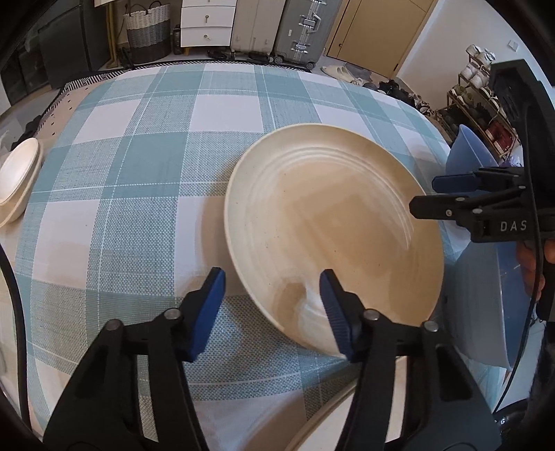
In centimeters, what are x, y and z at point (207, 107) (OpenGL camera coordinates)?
(-8.4, 14.3, -24.2)

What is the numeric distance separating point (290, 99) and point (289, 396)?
13.99 inches

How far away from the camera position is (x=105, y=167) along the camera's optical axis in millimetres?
174

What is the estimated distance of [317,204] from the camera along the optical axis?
0.199 meters

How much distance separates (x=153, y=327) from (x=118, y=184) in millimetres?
167

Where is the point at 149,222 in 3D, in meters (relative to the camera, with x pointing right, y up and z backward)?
(-0.106, -0.005, -0.162)

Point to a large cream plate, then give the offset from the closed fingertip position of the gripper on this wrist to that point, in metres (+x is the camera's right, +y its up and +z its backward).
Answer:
(333, 222), offset (0.058, 0.030, -0.066)

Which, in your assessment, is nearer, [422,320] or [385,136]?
[422,320]

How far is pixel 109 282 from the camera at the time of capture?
13.0cm

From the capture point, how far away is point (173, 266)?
151 mm

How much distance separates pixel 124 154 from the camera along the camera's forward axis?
0.185 m

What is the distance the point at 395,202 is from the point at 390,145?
13.4 centimetres

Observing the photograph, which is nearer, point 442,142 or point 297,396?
point 297,396

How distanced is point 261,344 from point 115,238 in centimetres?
14.9

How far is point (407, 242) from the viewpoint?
0.661 ft

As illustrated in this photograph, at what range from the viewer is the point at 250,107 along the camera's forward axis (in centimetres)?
25.7

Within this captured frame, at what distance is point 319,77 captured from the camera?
0.353 m

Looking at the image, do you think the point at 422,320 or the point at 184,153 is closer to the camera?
the point at 422,320
